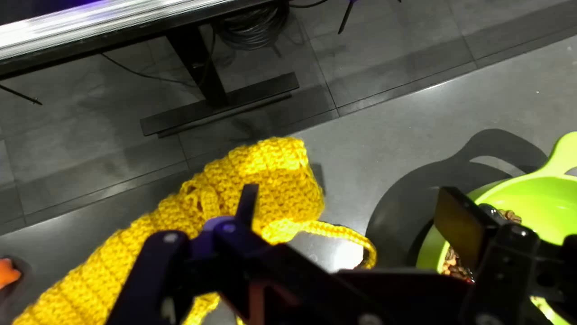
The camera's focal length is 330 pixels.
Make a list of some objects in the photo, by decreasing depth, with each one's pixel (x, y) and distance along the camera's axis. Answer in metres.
1. black cable coil: [261, 27], 0.633 m
2. green plastic bowl: [545, 199], 0.289 m

